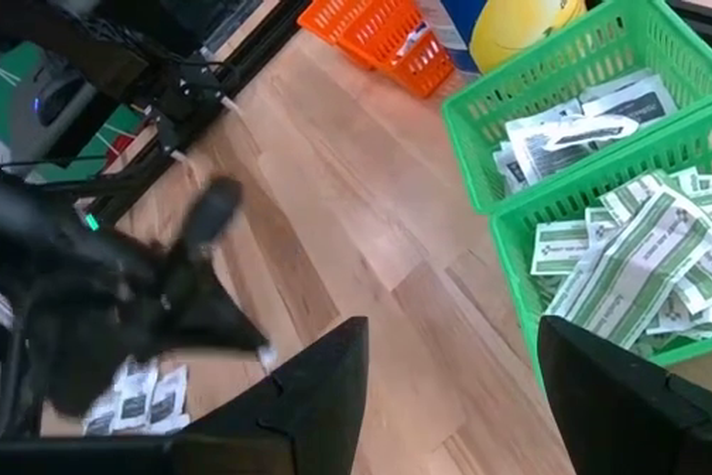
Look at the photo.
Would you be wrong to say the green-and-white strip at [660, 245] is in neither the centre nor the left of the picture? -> No
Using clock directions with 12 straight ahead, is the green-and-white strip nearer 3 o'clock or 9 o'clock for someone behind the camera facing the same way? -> 3 o'clock
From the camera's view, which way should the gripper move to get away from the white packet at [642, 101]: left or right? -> Left
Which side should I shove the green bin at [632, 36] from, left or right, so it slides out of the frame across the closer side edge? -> Left
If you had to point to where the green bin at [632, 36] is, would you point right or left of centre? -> Right
